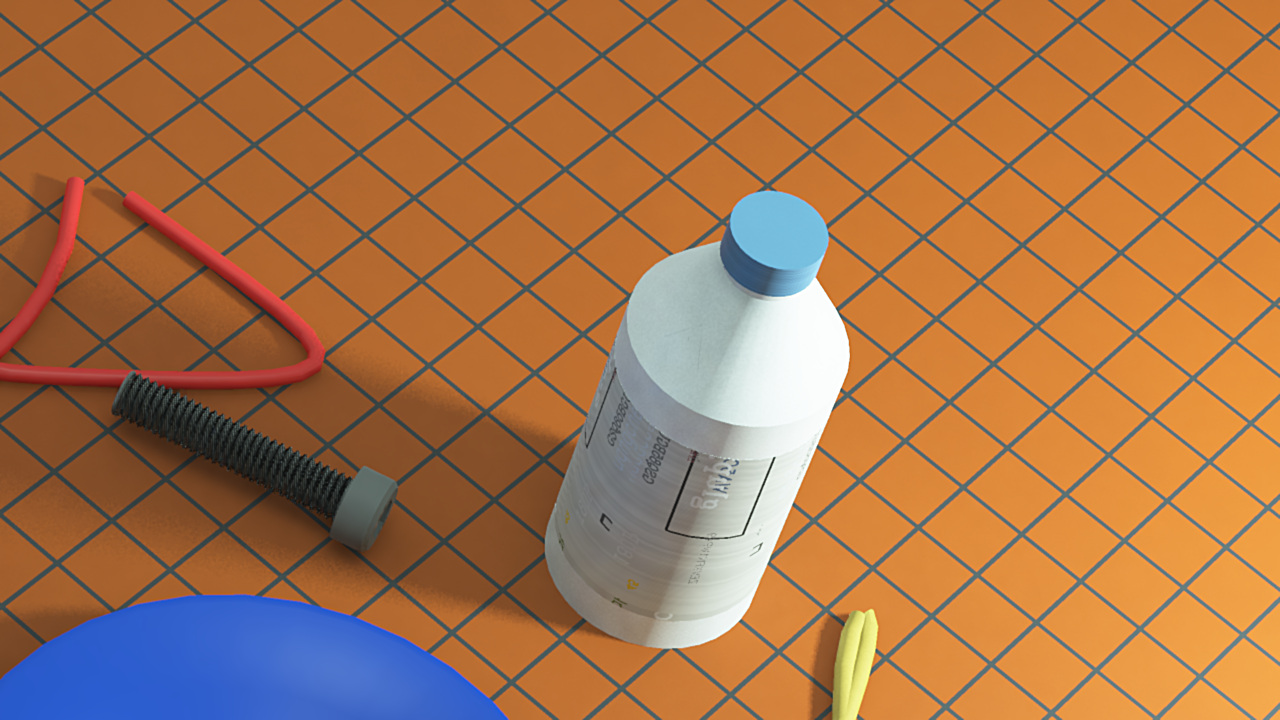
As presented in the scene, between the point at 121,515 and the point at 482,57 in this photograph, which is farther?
the point at 482,57

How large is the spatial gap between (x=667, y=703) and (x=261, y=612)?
5.26 inches

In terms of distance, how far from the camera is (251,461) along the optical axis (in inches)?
67.56

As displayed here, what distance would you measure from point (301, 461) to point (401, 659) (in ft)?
0.257

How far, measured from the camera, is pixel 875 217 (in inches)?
73.24

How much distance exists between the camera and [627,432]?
65.46 inches

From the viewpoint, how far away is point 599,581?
171.1cm

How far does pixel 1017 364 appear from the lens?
1834 millimetres

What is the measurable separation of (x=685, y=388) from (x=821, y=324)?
1.80 inches

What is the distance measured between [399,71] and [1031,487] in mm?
257

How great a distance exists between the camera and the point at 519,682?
5.594 feet

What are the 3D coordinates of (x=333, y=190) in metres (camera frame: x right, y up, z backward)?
(-0.101, 0.056, -1.812)

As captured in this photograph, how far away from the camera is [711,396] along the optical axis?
163.5 cm

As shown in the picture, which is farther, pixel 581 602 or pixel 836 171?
pixel 836 171

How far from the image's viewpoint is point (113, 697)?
65.02 inches

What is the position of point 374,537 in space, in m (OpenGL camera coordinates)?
(-0.083, -0.056, -1.719)
